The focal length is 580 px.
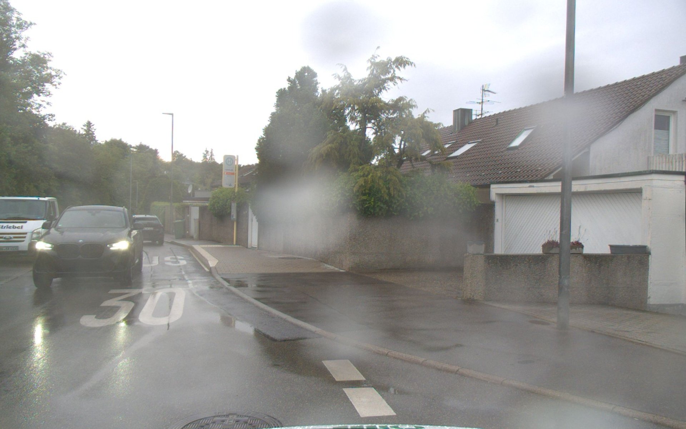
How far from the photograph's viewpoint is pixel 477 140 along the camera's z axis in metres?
25.9

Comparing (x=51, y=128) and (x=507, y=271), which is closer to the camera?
(x=507, y=271)

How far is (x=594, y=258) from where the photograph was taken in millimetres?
11108

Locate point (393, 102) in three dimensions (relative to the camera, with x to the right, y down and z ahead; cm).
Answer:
(128, -298, 1653)

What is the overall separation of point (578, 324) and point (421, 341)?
25.2ft

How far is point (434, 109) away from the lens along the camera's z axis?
15266 mm

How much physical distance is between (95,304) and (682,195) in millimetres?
12038

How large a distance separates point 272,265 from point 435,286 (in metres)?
5.11

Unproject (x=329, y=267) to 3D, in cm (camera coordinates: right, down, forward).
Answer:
(-52, 146, 1572)

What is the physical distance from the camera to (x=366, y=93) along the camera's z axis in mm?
15917

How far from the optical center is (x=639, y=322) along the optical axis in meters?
8.89

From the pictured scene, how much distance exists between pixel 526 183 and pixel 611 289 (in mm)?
4674

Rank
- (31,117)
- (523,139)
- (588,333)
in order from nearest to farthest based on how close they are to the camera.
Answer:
(588,333) < (523,139) < (31,117)

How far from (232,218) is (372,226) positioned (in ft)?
39.6

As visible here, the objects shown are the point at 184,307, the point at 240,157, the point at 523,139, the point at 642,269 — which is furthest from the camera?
the point at 240,157

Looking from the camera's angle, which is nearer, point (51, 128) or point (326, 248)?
point (326, 248)

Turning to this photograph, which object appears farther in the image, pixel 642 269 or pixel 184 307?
pixel 642 269

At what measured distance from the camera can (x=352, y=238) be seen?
15.2 meters

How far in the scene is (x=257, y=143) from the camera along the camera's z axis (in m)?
18.7

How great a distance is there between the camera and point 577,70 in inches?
304

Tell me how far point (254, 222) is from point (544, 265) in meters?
14.4

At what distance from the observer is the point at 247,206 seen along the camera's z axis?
23839mm

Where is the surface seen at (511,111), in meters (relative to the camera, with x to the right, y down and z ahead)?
(7.99, -4.68, 28.35)
